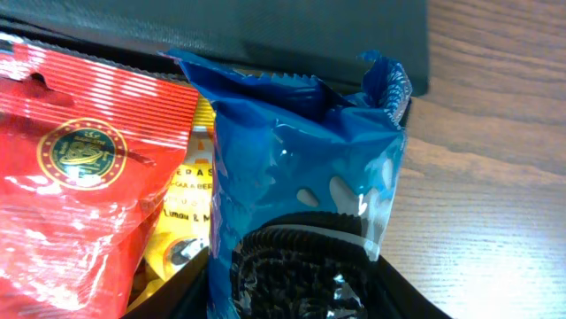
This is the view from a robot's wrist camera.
- If you stretched a string from the spot at pixel x=424, y=264 straight to the spot at pixel x=500, y=193, how long would it be? I need it in centimeters. Tell me briefly.
- Roughly 7.7 cm in a straight line.
- Find the distance between the spot at pixel x=346, y=32 and the spot at pixel x=49, y=48. I need it in centimeters. Tell me briefly.
- 13.8 cm
- Given the spot at pixel x=346, y=32 and the spot at pixel x=424, y=264, return the one closer to the camera. Tell me briefly.
- The spot at pixel x=346, y=32, by the look of it.
- Any idea how far the spot at pixel x=499, y=140 is from the spot at pixel x=238, y=35? I need it in centimeters. Tell me briefly.
- About 18.8 cm apart.
- In this picture, how far from the camera is the spot at pixel x=49, y=48? I need it in centimeters. Answer in a sentence.
- Its depth is about 10.4 cm.
- Find the depth of the spot at pixel x=238, y=35. I need it in centimeters. Answer in a sentence.
- The depth is 15.4 cm.
- From the camera, how far is the spot at pixel x=499, y=140? I need it in centimeters. Tell me briefly.
- About 19.9 cm.
- Compute the depth of the spot at pixel x=452, y=73 in camera coordinates. I need it in centimeters. Tell me briefly.
- About 18.0 cm.
